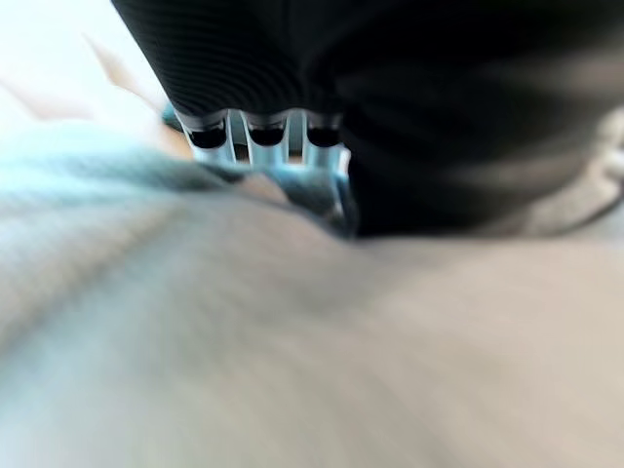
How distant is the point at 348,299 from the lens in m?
0.07

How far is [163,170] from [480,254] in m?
0.09

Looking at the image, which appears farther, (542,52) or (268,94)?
(268,94)

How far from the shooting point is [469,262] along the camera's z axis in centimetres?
7.5

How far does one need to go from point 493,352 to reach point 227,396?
0.06m

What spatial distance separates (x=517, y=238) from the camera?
8.0cm

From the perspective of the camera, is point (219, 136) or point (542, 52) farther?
point (219, 136)

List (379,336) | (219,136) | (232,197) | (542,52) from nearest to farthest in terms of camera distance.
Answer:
1. (542,52)
2. (379,336)
3. (232,197)
4. (219,136)

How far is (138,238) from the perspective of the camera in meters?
0.08

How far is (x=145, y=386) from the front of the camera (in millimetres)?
61

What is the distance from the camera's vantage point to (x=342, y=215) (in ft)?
0.30

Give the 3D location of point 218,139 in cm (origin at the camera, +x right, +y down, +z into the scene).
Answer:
(-4.1, -4.7, 12.7)

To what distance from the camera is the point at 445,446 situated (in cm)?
5.9

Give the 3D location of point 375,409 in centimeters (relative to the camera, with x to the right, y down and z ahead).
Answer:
(1.1, 3.0, 5.9)

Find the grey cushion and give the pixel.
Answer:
(292,331)

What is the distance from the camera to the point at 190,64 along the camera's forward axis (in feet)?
0.24

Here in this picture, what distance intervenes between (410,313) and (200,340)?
4.7cm
